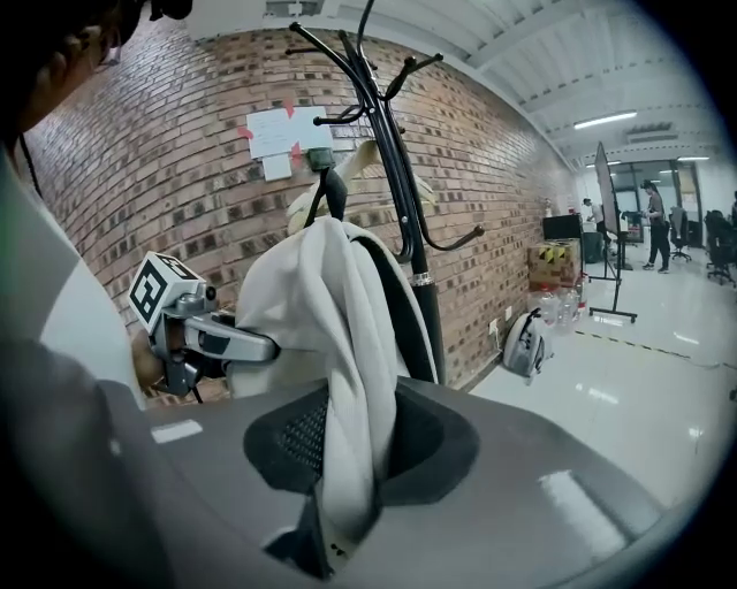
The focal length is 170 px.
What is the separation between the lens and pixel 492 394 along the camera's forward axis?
3.088 ft

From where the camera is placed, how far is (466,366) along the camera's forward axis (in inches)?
38.54

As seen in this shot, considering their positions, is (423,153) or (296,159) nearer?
(296,159)

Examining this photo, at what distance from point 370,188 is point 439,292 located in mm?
553

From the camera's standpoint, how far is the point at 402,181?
0.953ft

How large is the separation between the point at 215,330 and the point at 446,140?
3.877 feet

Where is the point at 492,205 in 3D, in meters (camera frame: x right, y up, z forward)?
(0.795, 0.555, 0.909)

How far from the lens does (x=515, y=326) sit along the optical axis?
3.327 ft

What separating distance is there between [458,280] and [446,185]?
19.05 inches

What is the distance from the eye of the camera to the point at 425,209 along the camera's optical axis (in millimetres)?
709

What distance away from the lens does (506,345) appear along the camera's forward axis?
1085 mm

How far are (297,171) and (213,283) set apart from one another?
46.2 centimetres

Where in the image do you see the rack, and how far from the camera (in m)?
(392, 173), 0.289 m

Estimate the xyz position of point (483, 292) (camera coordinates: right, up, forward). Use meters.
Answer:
(0.694, -0.007, 0.941)

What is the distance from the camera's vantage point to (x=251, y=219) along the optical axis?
0.470 meters

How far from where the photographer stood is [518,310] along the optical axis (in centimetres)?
119.9

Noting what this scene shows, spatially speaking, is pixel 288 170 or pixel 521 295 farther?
pixel 521 295

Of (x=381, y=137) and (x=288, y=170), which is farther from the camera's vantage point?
(x=288, y=170)
